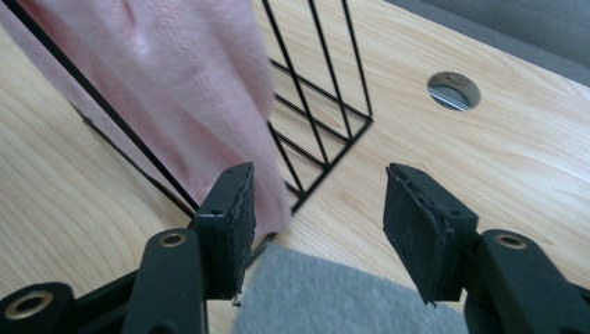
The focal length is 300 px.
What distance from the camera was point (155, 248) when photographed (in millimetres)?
65

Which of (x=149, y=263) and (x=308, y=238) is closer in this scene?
(x=149, y=263)

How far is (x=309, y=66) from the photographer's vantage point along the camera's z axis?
29.7 cm

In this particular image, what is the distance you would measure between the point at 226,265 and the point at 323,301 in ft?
0.441

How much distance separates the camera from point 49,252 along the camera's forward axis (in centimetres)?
20.5

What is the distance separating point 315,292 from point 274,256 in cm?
3.4

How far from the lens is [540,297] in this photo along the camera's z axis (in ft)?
0.159

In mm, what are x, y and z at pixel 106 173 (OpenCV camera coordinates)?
(-147, 5, 235)

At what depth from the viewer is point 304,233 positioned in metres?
0.214

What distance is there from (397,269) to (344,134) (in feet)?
0.373

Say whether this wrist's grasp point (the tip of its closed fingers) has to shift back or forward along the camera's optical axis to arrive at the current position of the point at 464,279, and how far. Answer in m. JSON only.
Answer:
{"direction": "back", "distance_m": 0.046}

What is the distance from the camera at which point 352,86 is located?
28.5 centimetres

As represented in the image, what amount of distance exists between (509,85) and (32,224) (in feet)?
1.375

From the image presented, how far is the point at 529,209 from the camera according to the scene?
0.745 feet

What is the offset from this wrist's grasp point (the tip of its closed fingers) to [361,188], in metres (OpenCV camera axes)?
(0.042, 0.010, 0.119)

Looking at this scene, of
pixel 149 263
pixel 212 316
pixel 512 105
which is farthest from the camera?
pixel 512 105

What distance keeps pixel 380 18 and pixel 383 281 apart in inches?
11.06

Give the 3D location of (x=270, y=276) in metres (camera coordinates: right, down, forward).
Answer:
(-0.015, 0.068, 0.189)

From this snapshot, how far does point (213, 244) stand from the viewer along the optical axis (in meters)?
0.071

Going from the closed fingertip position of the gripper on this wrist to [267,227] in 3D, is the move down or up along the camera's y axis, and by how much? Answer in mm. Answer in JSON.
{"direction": "down", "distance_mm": 33}

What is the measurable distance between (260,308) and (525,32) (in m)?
1.566

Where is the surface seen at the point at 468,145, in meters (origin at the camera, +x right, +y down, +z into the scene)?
(0.147, -0.018, 0.254)

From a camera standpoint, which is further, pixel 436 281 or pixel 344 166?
pixel 344 166

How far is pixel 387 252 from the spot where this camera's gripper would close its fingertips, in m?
0.122

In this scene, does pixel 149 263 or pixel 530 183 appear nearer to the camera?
pixel 149 263

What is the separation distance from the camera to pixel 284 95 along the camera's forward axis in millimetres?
276

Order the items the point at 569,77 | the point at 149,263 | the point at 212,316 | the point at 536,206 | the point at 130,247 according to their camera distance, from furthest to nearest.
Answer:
the point at 569,77
the point at 536,206
the point at 130,247
the point at 212,316
the point at 149,263
